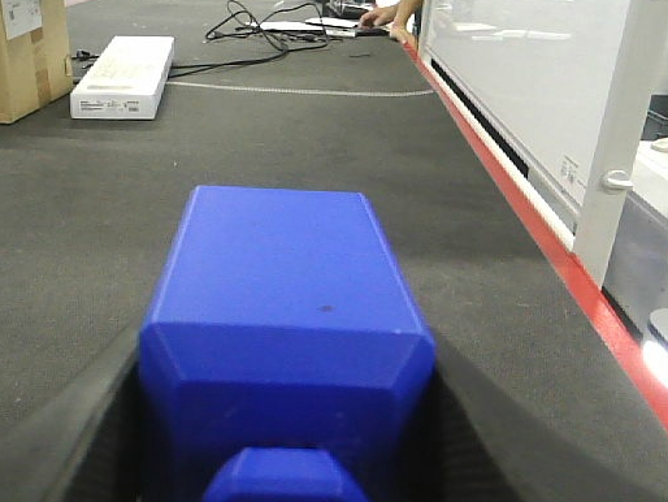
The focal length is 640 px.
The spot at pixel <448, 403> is 10.1in above the tabletop.
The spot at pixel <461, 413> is 10.1in above the tabletop.
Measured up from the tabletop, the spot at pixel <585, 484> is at 10.3in.
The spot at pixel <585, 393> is 0.0in above the tabletop.
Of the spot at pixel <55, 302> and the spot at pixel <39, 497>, the spot at pixel <55, 302> is lower.
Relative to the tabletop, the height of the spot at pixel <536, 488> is 10.3in.
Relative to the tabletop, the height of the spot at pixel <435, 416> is 9.9in.
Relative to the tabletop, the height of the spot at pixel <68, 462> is 10.2in.
